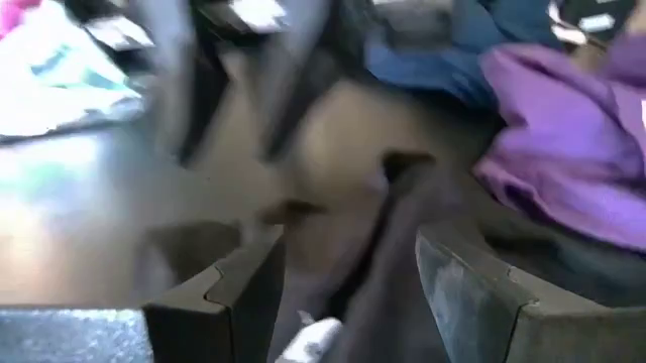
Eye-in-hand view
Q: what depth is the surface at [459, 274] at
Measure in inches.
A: ~3.1 inches.
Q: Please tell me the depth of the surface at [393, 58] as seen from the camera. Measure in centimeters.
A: ~33.4 centimeters.
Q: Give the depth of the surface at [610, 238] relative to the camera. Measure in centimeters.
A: ~16.6 centimeters.
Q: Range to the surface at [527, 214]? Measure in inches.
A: ~7.6 inches.
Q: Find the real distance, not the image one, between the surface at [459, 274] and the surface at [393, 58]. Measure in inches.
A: ~11.7 inches.
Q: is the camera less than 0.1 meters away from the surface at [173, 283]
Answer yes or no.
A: No.
